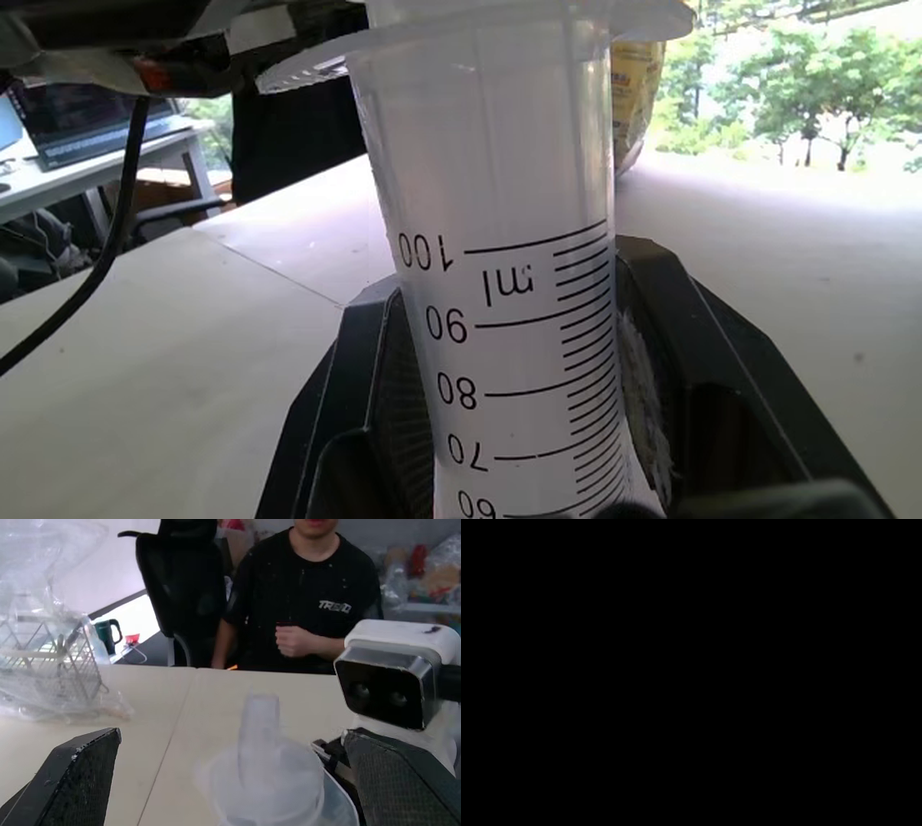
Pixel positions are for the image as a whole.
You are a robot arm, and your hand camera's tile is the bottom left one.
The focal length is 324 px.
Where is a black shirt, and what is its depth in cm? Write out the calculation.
Position in the image: (307, 593)
Opposite edges: (230, 597), (379, 603)
Apparent span = sqrt((379 - 230)^2 + (603 - 597)^2) = 149 px
Physical span: about 45.6 cm
Depth = focal length * physical span / apparent span = 324 * 45.6 / 149 = 99.2 cm
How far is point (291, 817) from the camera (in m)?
0.111
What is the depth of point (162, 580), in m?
1.084
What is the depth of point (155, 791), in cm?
38.0
